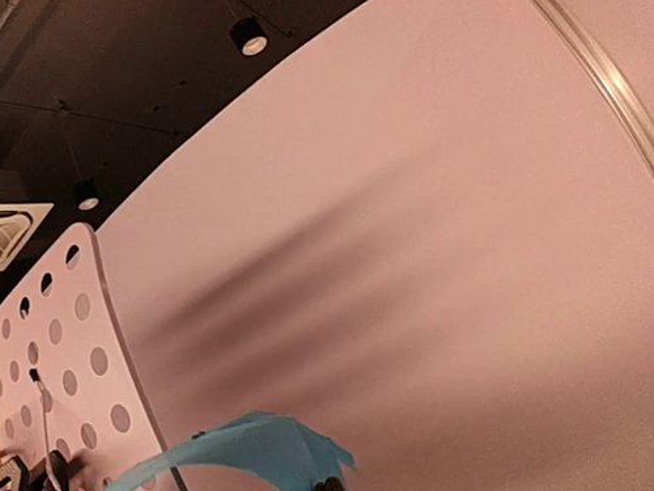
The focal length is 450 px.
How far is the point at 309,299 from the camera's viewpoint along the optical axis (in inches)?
25.47

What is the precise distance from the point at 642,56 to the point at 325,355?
594 millimetres

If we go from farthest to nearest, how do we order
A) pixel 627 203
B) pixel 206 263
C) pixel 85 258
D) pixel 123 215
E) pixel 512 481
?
pixel 123 215, pixel 206 263, pixel 512 481, pixel 627 203, pixel 85 258

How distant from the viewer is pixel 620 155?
1.579ft

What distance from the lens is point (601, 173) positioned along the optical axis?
0.49m

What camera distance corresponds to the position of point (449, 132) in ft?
1.85

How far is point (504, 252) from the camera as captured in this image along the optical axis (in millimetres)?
543

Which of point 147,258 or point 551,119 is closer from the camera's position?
point 551,119

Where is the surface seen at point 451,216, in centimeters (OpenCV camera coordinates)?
(16.3, -3.8, 56.7)

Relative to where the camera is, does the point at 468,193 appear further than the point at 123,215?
No

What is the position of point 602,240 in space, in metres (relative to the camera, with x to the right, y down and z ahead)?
(0.351, -0.010, 0.495)

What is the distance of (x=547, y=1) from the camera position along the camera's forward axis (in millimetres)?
484

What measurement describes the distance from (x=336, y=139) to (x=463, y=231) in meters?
0.22

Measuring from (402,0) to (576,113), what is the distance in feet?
0.95

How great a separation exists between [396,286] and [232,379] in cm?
31.9

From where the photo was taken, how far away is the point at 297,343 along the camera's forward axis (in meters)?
0.66

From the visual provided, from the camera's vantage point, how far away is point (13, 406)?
0.32 meters

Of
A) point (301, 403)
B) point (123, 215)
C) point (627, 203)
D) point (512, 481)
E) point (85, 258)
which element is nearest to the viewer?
point (85, 258)

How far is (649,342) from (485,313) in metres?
0.23

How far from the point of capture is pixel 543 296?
527mm

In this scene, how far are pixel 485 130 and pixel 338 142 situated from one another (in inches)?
8.10

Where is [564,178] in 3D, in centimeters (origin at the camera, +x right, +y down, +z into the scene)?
(30.3, -8.7, 51.1)

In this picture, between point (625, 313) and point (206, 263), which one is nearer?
point (625, 313)
